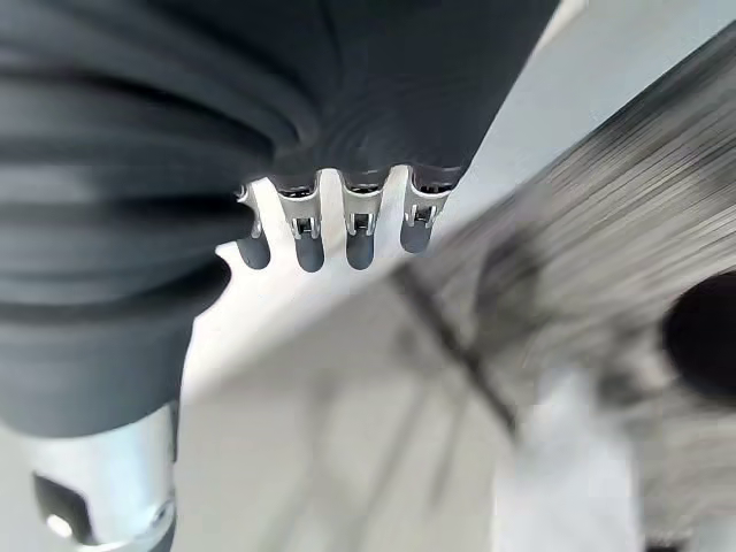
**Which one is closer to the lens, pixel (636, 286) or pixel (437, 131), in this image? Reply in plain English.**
The nearer one is pixel (437, 131).

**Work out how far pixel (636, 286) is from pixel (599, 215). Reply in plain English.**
That's roughly 0.155 metres.

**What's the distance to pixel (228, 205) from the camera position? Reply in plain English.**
It's 0.067 metres away.

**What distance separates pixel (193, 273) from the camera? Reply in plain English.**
Looks like 0.069 metres.

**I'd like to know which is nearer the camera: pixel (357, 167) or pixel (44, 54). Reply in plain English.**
That would be pixel (44, 54).

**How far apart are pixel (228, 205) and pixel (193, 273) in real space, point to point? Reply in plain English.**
About 0.015 metres.

